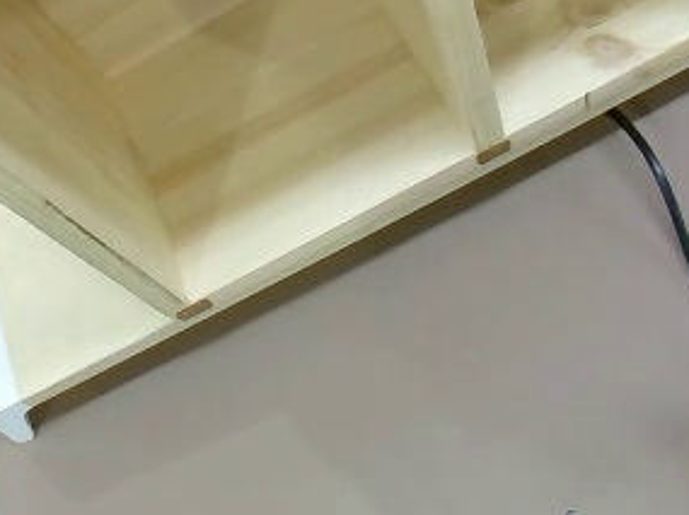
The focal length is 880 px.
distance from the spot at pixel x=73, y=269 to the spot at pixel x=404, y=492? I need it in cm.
24.7 centimetres.
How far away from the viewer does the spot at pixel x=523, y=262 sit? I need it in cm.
51.7 centimetres.
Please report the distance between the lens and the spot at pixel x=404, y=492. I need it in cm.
48.6 centimetres.
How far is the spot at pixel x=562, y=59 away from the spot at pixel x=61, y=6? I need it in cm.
29.2 centimetres.
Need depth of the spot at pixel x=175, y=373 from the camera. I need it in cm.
54.8 centimetres.
